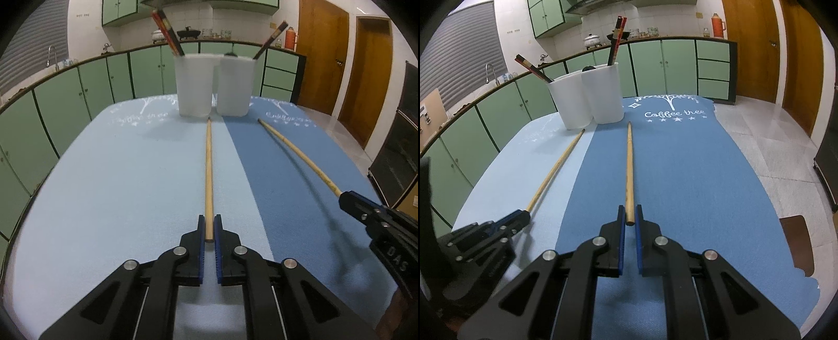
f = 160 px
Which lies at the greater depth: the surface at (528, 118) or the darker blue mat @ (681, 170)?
The surface at (528, 118)
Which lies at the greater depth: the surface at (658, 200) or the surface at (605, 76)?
The surface at (605, 76)
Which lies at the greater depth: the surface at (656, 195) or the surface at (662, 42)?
The surface at (662, 42)
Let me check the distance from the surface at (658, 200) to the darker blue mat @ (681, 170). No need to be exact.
Approximately 5 cm
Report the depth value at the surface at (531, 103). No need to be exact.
Approximately 138 cm
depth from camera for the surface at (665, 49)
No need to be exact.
Approximately 132 cm
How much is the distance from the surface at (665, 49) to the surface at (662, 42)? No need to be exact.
Approximately 8 cm
